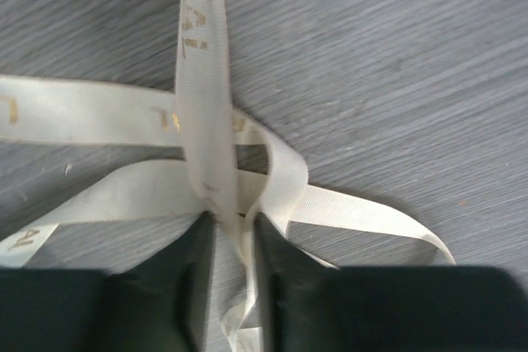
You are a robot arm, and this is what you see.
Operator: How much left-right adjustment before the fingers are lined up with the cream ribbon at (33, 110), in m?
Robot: Left 0.070 meters.
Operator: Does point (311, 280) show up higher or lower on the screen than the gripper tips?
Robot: Lower.
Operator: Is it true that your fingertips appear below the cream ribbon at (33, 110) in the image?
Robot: Yes.
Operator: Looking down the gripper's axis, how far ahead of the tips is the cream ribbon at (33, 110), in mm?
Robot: ~9 millimeters.
